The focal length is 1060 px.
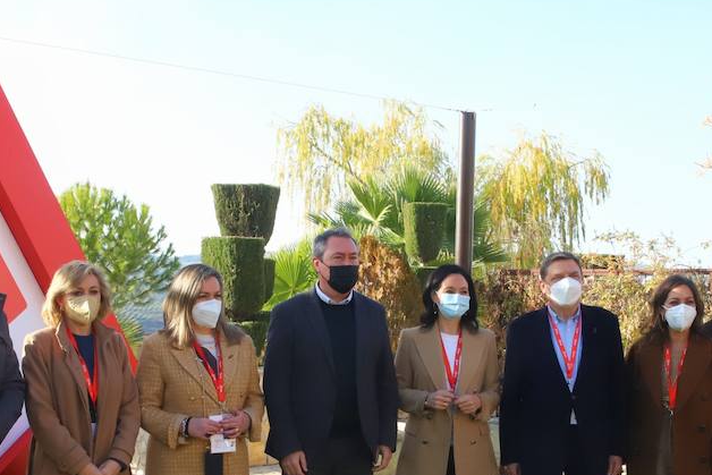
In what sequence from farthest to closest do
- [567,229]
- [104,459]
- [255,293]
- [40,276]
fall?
[567,229]
[255,293]
[40,276]
[104,459]

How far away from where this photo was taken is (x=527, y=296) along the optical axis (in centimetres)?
1294

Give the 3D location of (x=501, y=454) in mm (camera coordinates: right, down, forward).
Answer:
(688, 1022, 4901)

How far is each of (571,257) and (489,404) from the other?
2.59ft

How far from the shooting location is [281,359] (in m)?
4.72

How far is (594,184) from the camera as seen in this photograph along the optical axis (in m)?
24.4

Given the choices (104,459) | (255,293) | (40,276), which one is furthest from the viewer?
(255,293)

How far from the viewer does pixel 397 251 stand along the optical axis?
15369mm

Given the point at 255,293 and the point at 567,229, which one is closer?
the point at 255,293

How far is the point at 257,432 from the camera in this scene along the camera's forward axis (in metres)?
4.86

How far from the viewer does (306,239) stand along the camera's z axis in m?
20.2

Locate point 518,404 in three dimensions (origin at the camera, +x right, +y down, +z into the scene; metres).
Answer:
(0.77, 0.78, 4.91)

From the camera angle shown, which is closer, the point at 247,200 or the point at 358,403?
the point at 358,403

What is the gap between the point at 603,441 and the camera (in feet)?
15.8

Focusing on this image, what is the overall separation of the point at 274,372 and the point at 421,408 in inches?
28.0

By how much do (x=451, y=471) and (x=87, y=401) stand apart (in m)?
1.69

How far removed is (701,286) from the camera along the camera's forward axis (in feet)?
34.4

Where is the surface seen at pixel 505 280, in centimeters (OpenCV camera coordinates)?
(186, 54, 1316)

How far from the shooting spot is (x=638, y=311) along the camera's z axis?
36.4ft

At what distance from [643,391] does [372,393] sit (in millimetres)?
1315

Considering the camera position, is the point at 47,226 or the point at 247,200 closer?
the point at 47,226

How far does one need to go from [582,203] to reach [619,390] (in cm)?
1963

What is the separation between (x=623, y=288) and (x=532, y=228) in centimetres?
1250
